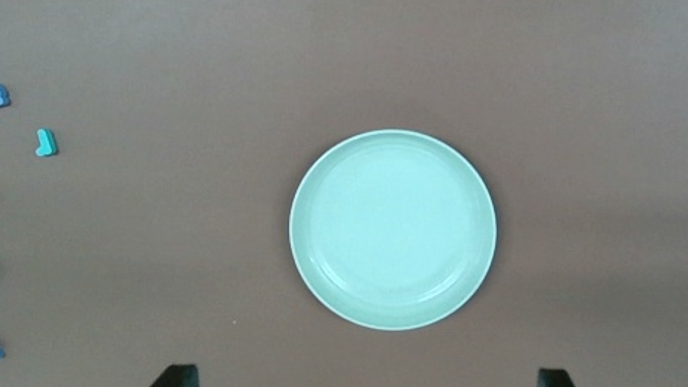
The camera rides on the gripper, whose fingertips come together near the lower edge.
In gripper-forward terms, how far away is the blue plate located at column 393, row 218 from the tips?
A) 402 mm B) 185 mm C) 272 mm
A)
